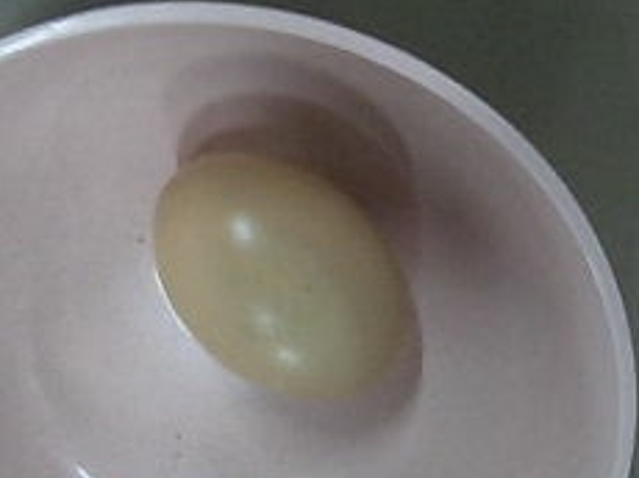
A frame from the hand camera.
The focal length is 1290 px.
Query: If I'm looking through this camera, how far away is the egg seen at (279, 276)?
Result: 247 millimeters
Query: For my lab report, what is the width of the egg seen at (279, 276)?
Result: 57 millimeters
